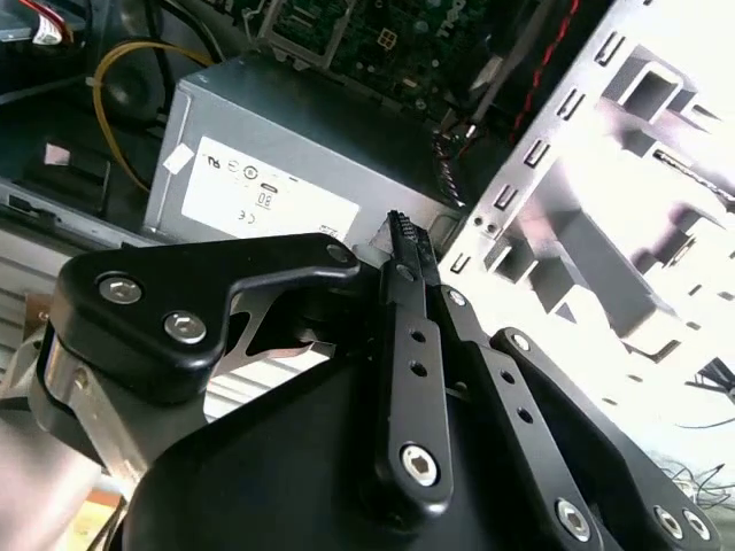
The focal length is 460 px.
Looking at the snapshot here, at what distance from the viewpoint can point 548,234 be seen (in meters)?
0.390

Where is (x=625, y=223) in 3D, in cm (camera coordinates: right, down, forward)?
(21.9, -4.1, 38.1)

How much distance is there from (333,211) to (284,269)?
123mm

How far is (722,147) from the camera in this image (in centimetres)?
34.4

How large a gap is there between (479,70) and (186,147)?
15.7 centimetres

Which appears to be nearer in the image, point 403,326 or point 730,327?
point 403,326

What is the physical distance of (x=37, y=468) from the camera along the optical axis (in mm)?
389

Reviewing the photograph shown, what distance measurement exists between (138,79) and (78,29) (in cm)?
5.8

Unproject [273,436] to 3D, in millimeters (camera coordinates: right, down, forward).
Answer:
(-14, 24, 67)

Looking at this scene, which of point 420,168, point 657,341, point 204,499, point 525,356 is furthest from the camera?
point 657,341

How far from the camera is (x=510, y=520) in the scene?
0.231 ft

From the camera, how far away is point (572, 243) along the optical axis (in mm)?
369

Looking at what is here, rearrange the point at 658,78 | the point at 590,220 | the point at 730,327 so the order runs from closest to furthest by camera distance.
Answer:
the point at 658,78
the point at 590,220
the point at 730,327

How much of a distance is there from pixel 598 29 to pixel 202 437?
183 mm

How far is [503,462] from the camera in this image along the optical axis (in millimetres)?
77

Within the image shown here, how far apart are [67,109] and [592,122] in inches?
15.25

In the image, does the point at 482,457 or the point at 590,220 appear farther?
the point at 590,220

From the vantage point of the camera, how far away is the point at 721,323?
441 mm

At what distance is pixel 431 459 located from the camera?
6.7 cm

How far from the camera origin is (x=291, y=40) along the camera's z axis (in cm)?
29.4

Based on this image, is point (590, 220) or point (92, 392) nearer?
point (92, 392)

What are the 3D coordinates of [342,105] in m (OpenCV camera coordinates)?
(-0.014, -0.104, 0.283)

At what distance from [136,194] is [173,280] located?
0.224 meters
